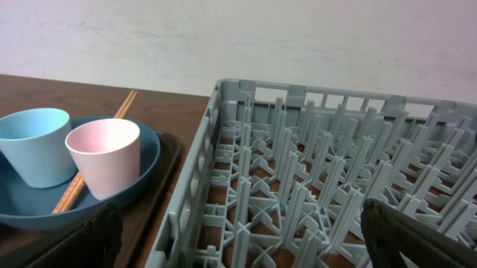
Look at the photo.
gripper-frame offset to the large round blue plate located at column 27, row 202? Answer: Left 25.3 cm / down 12.4 cm / forward 15.4 cm.
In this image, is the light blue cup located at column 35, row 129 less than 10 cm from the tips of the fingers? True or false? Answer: False.
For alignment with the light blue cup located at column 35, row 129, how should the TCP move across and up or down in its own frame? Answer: Left 25.8 cm / down 5.1 cm.
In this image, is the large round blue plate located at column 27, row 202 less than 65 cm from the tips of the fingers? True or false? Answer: True.
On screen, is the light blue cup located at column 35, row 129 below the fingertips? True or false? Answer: False.
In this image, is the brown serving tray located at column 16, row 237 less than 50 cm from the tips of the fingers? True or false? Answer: True.
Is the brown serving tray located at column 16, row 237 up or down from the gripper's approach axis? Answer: Down.
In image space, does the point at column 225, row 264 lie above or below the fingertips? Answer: Below.
